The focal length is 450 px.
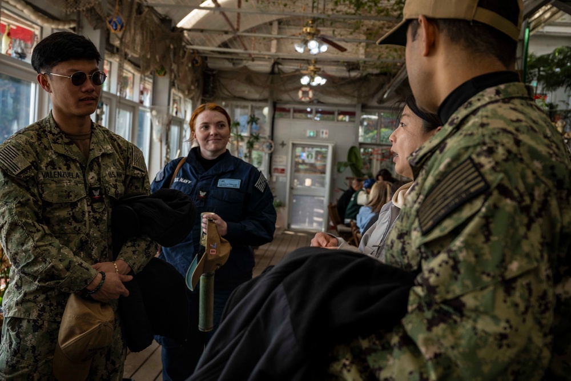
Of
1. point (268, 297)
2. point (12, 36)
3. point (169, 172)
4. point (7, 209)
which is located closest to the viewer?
point (268, 297)

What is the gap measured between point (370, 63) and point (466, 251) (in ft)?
35.8

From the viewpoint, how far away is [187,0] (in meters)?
7.58

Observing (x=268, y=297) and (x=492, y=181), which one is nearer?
(x=492, y=181)

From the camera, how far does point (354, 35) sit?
409 inches

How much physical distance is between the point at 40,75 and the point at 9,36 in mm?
3730

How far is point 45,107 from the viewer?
5.32 metres

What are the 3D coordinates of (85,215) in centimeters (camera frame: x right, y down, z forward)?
(-74, 9, 167)

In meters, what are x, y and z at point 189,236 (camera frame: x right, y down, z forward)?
(-0.54, 0.26, 2.53)

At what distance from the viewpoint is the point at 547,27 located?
8945 millimetres

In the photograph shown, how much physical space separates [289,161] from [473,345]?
39.9 ft

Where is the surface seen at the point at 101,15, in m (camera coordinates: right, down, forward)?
(-2.27, -2.16, 5.55)

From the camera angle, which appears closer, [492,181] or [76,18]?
[492,181]

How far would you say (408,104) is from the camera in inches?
68.3

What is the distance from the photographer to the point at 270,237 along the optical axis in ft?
8.79

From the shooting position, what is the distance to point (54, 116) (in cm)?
173

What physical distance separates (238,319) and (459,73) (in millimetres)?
681

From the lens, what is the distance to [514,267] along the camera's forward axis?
0.69 m

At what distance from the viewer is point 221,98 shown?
12.6 metres

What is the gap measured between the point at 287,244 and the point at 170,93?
13.4 ft

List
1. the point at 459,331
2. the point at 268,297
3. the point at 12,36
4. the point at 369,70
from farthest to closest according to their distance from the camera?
the point at 369,70 → the point at 12,36 → the point at 268,297 → the point at 459,331

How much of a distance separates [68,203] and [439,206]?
1363 mm

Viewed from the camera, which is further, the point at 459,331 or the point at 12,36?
the point at 12,36
